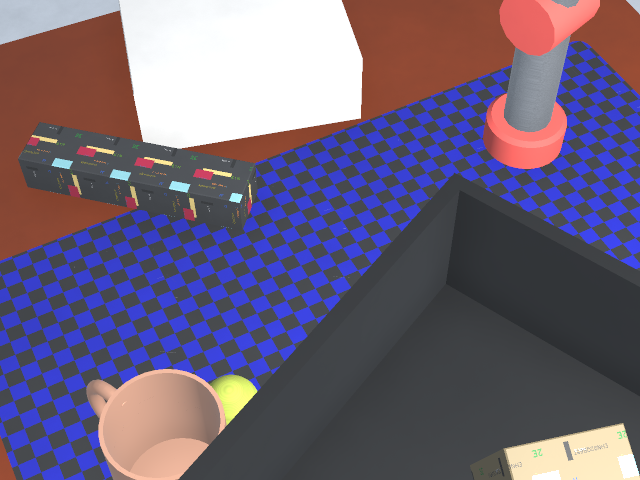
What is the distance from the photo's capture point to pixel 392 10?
1068 millimetres

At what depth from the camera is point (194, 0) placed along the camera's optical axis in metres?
0.964

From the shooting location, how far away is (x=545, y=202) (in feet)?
2.987

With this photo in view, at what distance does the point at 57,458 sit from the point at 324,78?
0.391m

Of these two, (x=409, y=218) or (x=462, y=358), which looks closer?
(x=462, y=358)

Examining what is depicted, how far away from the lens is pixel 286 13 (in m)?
0.951

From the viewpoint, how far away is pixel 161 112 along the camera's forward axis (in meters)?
0.913

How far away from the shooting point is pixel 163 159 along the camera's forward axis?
35.17 inches

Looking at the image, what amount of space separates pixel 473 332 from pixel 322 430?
0.146 m

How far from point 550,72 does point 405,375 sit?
275mm

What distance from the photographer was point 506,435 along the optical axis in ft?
2.530

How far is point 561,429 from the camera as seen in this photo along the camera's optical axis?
2.539 ft

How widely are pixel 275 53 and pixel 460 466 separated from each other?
0.389 m

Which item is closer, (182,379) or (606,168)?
(182,379)

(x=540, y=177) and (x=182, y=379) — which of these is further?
(x=540, y=177)

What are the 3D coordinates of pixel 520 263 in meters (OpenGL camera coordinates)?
(0.147, -0.017, -0.775)

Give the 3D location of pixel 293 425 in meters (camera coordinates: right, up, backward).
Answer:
(-0.018, -0.126, -0.714)
